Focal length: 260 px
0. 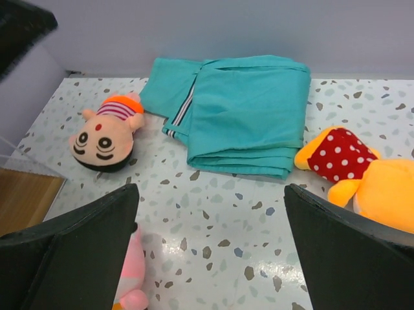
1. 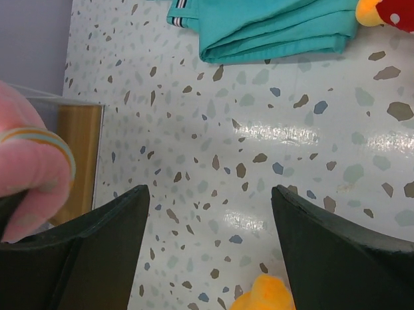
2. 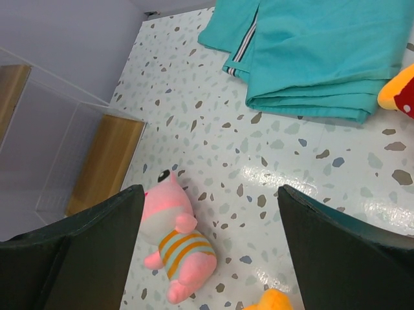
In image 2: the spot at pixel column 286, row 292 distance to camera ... 32.8 cm
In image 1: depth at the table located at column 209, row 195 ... 36.2 cm
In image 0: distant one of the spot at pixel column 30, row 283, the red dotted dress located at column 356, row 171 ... the red dotted dress located at column 356, row 171
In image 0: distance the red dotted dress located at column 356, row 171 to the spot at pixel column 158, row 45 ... 49.7 cm
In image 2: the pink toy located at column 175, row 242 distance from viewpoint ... 37.0 cm
